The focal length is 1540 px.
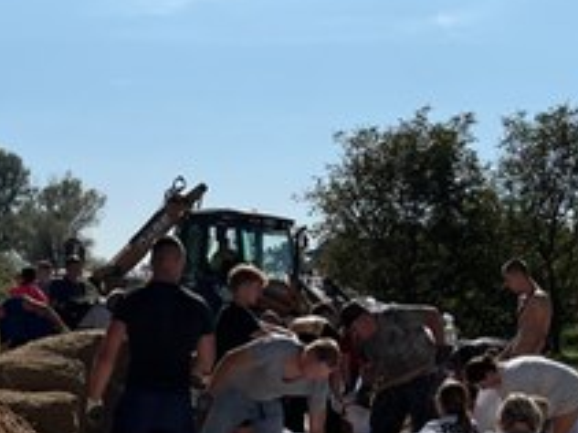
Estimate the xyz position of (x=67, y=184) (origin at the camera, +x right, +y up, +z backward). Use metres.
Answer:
(-11.08, 1.56, -76.97)

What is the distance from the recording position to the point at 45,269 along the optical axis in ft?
53.4

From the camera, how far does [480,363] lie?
8.66 m

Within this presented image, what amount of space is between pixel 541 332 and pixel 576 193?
20601 mm

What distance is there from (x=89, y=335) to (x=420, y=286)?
56.5 ft

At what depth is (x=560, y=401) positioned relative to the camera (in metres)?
8.34

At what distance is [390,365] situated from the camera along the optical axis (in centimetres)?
1008

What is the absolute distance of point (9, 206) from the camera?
77.1 meters

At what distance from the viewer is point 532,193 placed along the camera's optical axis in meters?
29.6

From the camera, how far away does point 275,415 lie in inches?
291

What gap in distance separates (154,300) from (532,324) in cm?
337

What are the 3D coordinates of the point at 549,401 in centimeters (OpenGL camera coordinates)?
(140, -99, -826)

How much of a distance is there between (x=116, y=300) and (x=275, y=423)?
3.59ft

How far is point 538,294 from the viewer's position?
9500 millimetres

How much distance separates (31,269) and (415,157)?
15322 millimetres

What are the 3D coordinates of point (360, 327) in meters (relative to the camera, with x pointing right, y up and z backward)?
(0.48, -0.76, -10.46)

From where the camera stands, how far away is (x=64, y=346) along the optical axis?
9.80 m
